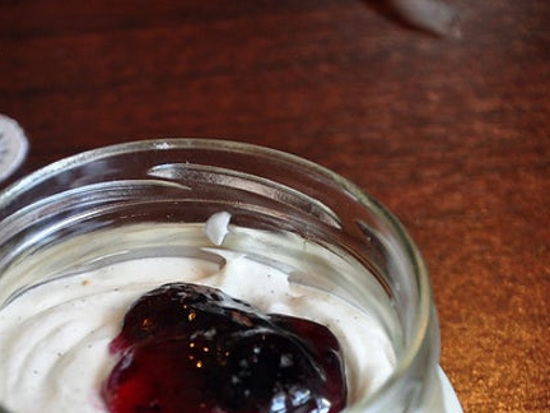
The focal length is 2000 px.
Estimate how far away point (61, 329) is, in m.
0.30
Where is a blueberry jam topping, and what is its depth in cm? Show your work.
Location: (222, 367)
Edges: (110, 349), (344, 380)
Size in the image = sqrt((344 - 110)**2 + (380 - 349)**2) = 236 px
Actual size ~ 3.4 cm
Distance from the camera = focal length * actual size / size in the image = 2000 * 3.4 / 236 = 28.8 cm
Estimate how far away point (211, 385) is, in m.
0.28
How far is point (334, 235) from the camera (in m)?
0.32
